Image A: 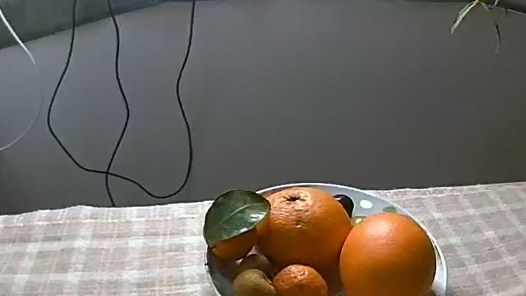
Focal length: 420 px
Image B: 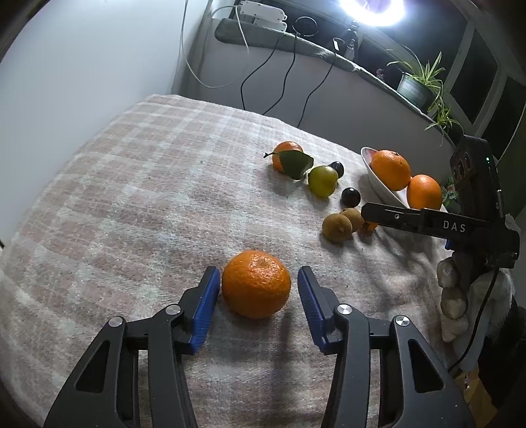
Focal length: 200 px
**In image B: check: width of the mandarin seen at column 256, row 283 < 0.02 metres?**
no

